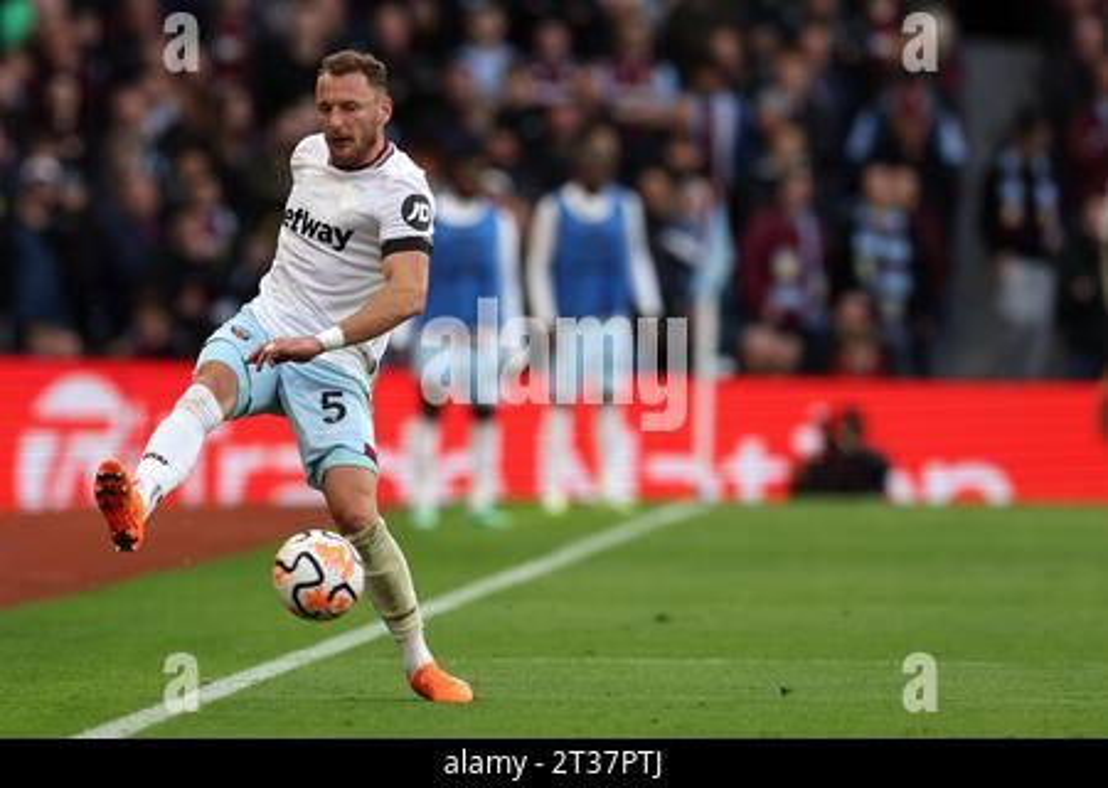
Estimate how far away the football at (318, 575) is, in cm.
934.4
